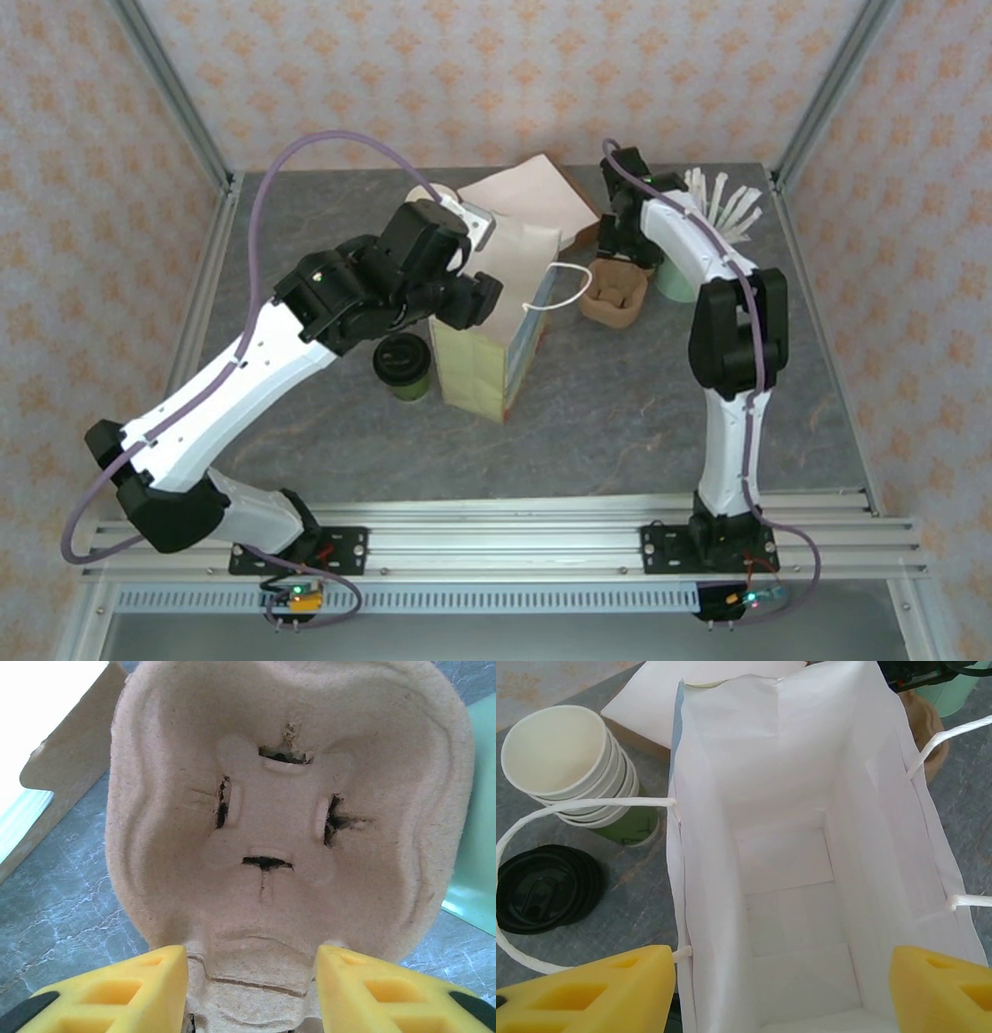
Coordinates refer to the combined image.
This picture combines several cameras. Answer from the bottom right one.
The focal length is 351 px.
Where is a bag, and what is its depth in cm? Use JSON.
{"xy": [798, 733], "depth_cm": 23.6}
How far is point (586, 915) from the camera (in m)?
0.403
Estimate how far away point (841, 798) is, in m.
0.311
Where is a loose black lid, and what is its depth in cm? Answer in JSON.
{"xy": [546, 884], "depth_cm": 37.6}
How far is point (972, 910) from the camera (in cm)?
39.8
